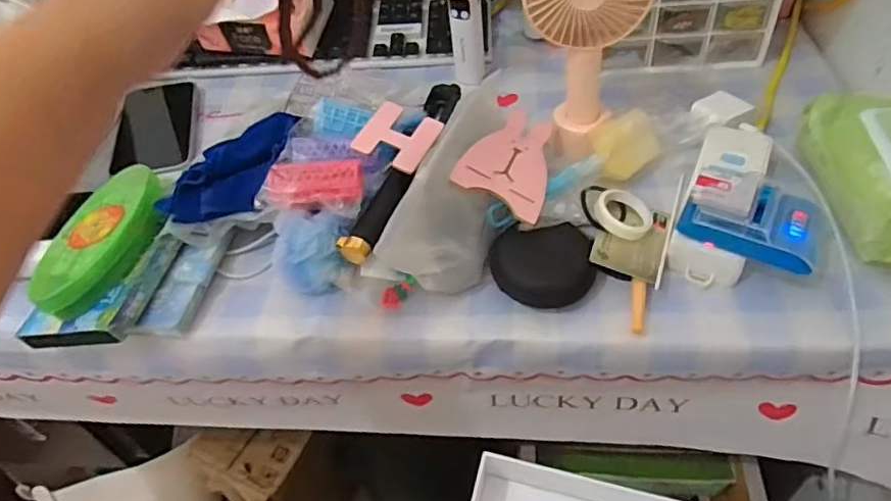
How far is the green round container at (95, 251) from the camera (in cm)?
47.2
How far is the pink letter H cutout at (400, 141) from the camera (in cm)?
49.0
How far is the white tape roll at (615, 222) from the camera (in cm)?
46.8
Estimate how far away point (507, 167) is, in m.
0.488
